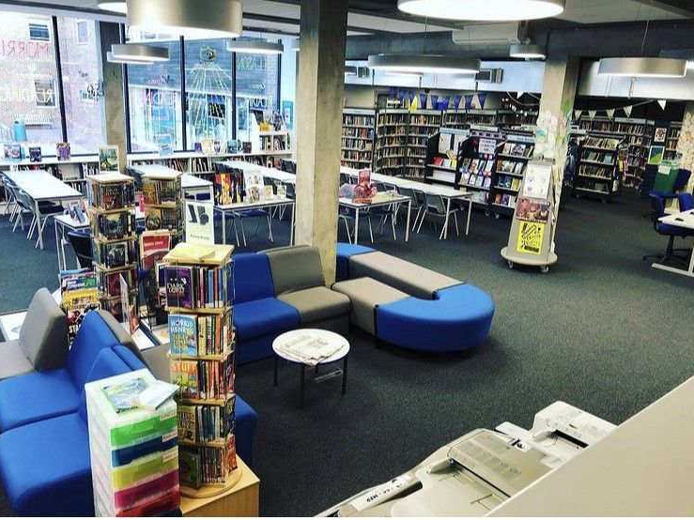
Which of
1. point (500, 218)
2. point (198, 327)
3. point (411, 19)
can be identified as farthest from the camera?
point (500, 218)

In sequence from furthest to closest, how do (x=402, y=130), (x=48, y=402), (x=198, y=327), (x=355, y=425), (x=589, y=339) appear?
(x=402, y=130) > (x=589, y=339) > (x=355, y=425) > (x=48, y=402) > (x=198, y=327)

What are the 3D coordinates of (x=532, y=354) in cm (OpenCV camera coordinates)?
(210, 107, 639)

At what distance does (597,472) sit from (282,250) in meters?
5.68

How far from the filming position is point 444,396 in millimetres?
5417

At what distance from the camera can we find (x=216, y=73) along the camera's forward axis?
1480 cm

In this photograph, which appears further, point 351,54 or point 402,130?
point 402,130

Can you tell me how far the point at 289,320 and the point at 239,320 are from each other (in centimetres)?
53

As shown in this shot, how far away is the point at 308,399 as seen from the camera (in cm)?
527

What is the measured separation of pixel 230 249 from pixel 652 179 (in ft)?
55.2

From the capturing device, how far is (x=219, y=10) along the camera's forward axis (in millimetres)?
2837

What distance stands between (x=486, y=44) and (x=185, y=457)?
10025mm

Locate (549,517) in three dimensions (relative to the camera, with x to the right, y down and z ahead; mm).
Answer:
(373, 474, 1040)

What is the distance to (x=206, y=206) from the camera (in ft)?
15.7

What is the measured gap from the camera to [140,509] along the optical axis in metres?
2.94

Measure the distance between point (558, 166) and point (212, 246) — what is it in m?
7.79

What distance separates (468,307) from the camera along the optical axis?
20.5 feet

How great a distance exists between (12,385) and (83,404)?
30.4 inches

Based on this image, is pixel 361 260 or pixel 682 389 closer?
pixel 682 389

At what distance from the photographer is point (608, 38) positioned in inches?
374

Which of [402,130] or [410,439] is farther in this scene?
[402,130]

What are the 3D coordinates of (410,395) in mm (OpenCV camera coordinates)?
(611, 1298, 5406)

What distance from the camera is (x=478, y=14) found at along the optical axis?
2031mm
